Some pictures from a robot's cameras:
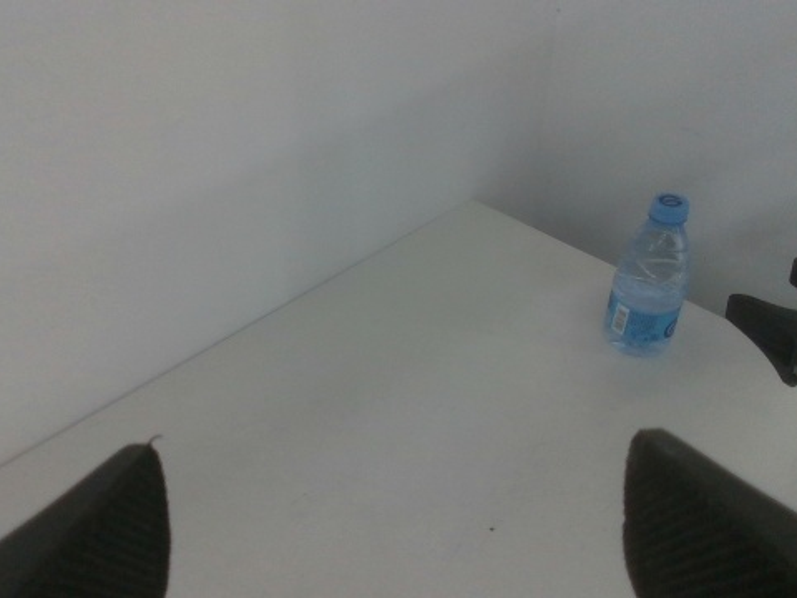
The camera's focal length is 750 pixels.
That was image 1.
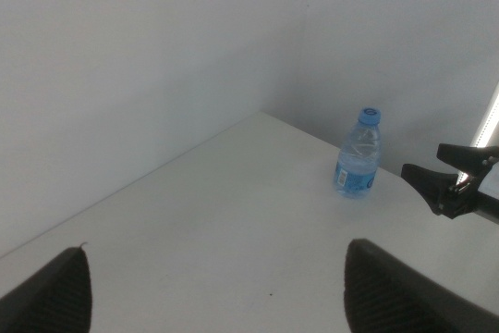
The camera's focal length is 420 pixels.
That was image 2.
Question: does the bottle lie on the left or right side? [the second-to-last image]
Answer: right

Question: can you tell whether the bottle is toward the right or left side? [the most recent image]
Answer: right

